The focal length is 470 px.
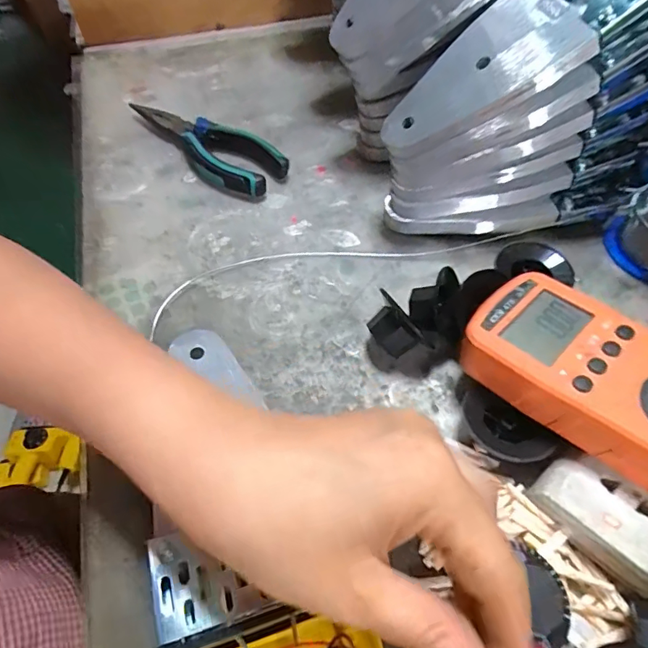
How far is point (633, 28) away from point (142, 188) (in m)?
0.334

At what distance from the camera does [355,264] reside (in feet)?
1.111

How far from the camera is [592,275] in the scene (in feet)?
1.122

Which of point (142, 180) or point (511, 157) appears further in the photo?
point (142, 180)

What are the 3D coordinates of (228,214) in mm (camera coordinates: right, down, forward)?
(-74, -84, 359)

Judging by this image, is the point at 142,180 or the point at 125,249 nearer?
the point at 125,249

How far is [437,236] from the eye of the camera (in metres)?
0.351

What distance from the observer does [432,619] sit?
14.9 cm

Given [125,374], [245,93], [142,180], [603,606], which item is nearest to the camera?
[125,374]

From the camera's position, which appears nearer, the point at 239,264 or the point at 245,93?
the point at 239,264

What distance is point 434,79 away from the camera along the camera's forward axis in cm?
29.8

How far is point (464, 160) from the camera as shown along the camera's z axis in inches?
11.88

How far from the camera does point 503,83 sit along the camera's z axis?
27.3 cm

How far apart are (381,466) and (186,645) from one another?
4.43 inches

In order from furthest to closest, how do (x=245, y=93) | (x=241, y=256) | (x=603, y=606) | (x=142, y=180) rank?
(x=245, y=93) > (x=142, y=180) > (x=241, y=256) > (x=603, y=606)

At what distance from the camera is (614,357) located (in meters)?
0.235

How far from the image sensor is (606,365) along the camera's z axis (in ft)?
0.763

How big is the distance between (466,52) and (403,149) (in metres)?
0.066

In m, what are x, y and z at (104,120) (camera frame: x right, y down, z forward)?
(-0.201, -0.186, 0.422)

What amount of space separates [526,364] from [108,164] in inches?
13.73

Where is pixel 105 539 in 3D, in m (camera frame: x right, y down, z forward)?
(-0.112, 0.110, 0.237)

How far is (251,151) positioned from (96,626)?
32.8cm

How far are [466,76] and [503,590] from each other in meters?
0.268
